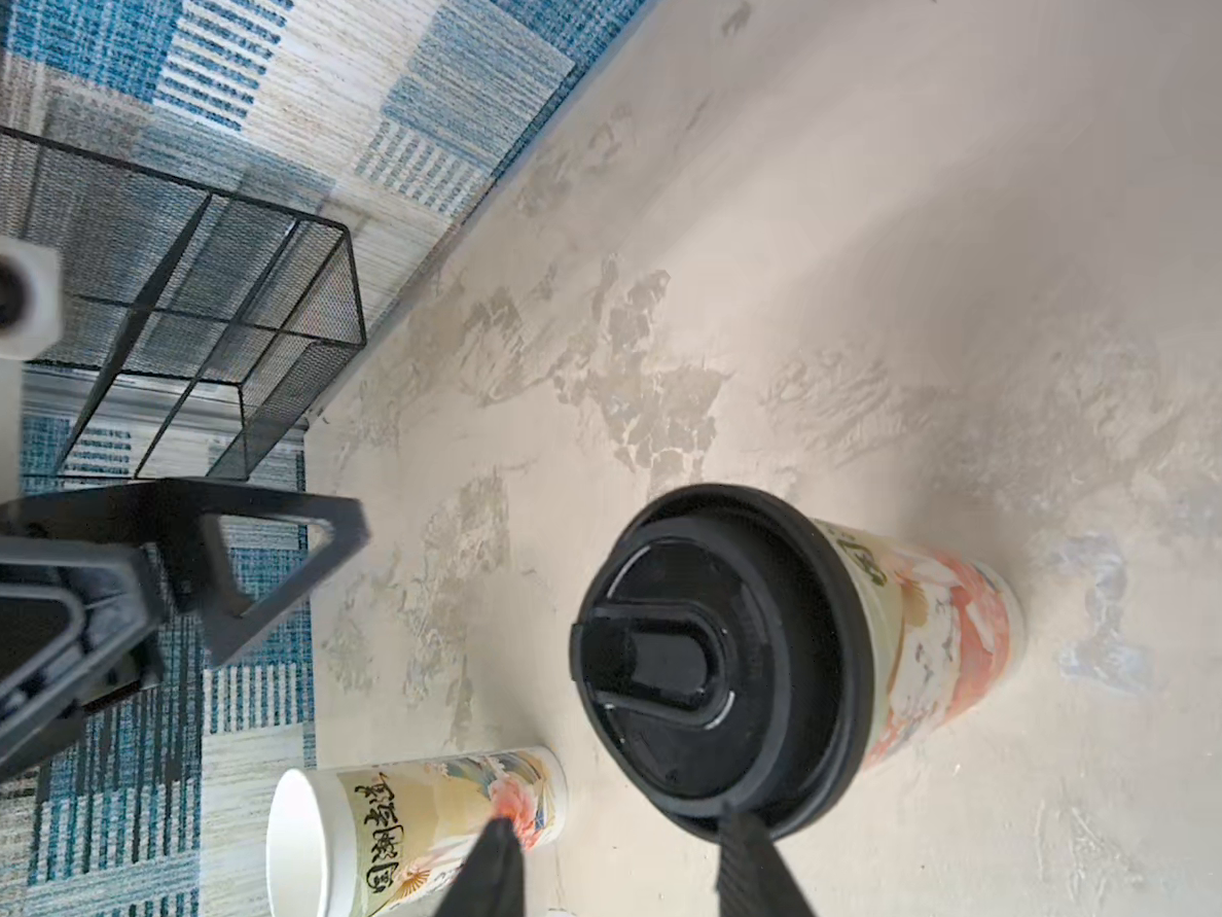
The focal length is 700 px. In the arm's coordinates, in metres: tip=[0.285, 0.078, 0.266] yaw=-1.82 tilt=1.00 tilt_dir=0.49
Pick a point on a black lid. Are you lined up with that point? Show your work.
Black lid: at (718, 674)
Spot straight below the gripper: (1110, 715)
Error right in the image: about -0.039 m
Error up in the image: about 0.019 m
Image right, in the arm's axes = (cos(yaw), sin(yaw)) = (cos(-1.82), sin(-1.82)) = (-0.247, -0.969)
Image up, in the arm's axes = (-sin(yaw), cos(yaw)) = (0.969, -0.247)
Move = error right * image right + error up * image up = -0.039 * (-0.247, -0.969) + 0.019 * (0.969, -0.247) = (0.028, 0.033) m
New position = tip + move = (0.285, 0.078) + (0.028, 0.033) = (0.313, 0.111) m
Length of the move = sqrt(0.028^2 + 0.033^2) = 0.043 m
Lined up (within 0.02 m)? 0.043 >= 0.02, so no
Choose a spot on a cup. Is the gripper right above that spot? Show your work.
Cup: at (368, 842)
Spot straight below the gripper: (1110, 715)
Error right in the image: about -0.314 m
Error up in the image: about -0.077 m
Image right, in the arm's axes = (cos(yaw), sin(yaw)) = (cos(-1.82), sin(-1.82)) = (-0.247, -0.969)
Image up, in the arm's axes = (-sin(yaw), cos(yaw)) = (0.969, -0.247)
Move = error right * image right + error up * image up = -0.314 * (-0.247, -0.969) + (-0.077) * (0.969, -0.247) = (0.003, 0.323) m
New position = tip + move = (0.285, 0.078) + (0.003, 0.323) = (0.288, 0.401) m
Length of the move = sqrt(0.003^2 + 0.323^2) = 0.323 m
Lined up (within 0.02 m)? 0.323 >= 0.02, so no
